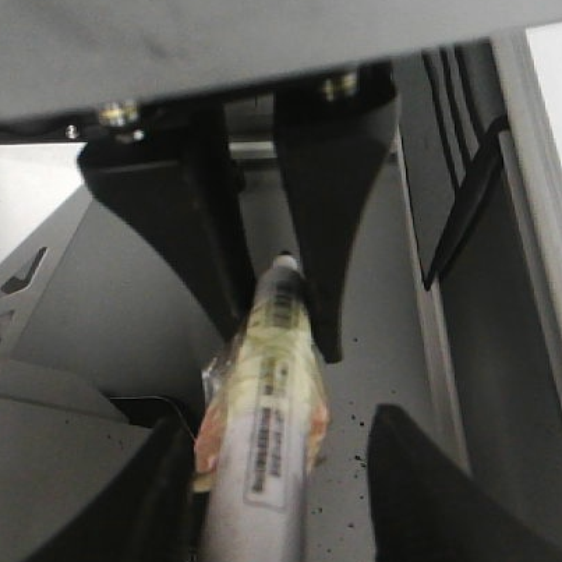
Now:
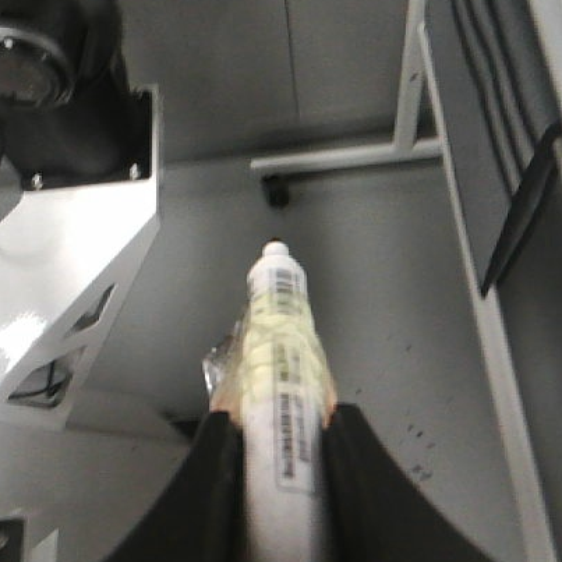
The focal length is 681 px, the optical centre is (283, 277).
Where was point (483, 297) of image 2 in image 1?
[426, 288]
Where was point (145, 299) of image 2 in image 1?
[91, 276]
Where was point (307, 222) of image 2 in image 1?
[262, 210]
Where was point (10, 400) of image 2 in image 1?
out of view
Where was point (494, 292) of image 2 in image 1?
[437, 284]
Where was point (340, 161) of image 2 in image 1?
hidden
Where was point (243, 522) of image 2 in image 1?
on the gripper
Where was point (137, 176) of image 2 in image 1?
[73, 137]
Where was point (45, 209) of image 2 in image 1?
out of view
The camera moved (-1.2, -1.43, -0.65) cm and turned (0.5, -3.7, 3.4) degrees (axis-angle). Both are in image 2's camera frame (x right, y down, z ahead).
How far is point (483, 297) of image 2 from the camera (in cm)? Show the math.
Same point in image 1: (426, 288)
Lens distortion: small
With the camera's turn undone = (426, 288) rotated by (-0.5, 3.7, -3.4) degrees = (473, 284)
Shift in y = 284 - 297 = -13 px
Pixels from centre = 284 - 277 = 7 px
Depth = (focal length · move down - pixels from centre · move ahead) / shift = (681 · (-1.43) - 7 · (-0.65)) / (-13) = (-973.83 - (-4.55)) / (-13) = -969.28 / (-13) = 74.6 cm
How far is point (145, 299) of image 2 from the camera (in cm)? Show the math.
Same point in image 1: (91, 276)
Lens distortion: small
With the camera's turn undone = (91, 276) rotated by (-0.5, 3.7, -3.4) degrees = (138, 292)
Shift in x = 138 - 145 = -7 px, too small to triangulate
Depth ≈ 128.1 cm
